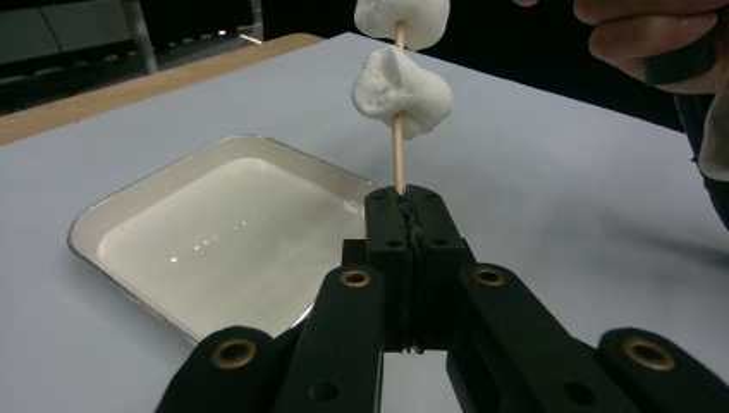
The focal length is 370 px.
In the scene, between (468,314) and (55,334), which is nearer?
(468,314)

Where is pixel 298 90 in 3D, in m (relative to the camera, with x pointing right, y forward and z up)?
(-0.073, 0.414, 0.129)

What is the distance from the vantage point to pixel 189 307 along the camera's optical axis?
197mm

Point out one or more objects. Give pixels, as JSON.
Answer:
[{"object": "skewer", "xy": [396, 155]}]

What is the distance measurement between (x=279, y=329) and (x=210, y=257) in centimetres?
6.7

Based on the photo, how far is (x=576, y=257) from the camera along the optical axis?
0.834ft

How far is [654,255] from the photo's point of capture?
0.26 metres

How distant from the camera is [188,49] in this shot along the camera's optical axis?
7.051 ft

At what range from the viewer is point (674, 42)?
0.496 feet

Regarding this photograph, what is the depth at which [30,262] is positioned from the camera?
0.694 ft

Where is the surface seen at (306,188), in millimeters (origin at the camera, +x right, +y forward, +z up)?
(-43, 281, 14)

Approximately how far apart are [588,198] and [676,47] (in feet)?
0.57

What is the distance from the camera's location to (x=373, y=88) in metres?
0.11

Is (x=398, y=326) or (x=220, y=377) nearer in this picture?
(x=220, y=377)

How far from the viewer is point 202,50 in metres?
2.16

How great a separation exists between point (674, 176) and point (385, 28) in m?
0.35

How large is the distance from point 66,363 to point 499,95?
0.46m

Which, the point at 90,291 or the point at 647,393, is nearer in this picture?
the point at 647,393
